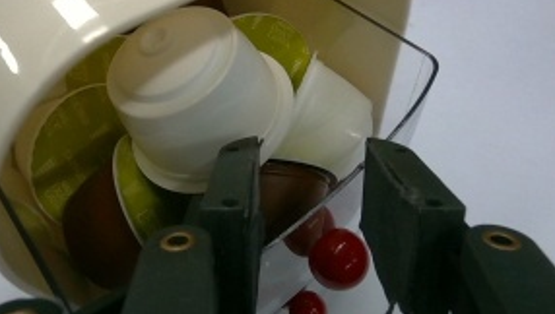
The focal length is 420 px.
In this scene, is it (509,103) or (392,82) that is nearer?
(392,82)

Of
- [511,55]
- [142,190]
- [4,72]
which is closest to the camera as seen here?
[4,72]

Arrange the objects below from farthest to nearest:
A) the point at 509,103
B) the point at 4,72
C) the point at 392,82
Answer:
the point at 509,103 > the point at 392,82 > the point at 4,72

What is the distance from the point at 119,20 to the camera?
63 millimetres

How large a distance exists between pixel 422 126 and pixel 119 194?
0.261 meters

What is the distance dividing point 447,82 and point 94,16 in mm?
329

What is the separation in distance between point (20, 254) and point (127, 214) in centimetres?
3.2

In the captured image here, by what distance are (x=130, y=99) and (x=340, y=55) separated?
0.093 m

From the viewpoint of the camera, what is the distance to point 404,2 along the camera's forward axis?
13.0cm

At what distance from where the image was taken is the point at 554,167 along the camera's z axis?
0.293m

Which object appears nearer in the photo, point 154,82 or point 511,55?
point 154,82

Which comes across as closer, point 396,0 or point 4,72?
point 4,72

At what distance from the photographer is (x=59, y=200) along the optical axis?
13.3 cm

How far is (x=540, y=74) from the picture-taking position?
1.137 feet

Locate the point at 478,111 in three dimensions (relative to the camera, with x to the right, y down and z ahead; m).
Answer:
(0.157, -0.036, 0.327)

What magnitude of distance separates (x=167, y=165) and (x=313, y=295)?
0.109 m

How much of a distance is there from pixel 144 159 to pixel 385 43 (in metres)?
0.090

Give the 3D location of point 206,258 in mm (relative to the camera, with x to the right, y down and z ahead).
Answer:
(-11, 16, 66)

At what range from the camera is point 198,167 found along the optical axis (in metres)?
0.110

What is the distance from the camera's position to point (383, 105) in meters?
0.163

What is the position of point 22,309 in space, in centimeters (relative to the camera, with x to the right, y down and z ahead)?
(-3.5, 2.1, 5.8)

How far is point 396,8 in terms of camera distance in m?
0.133

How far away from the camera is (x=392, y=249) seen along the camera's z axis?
0.277ft
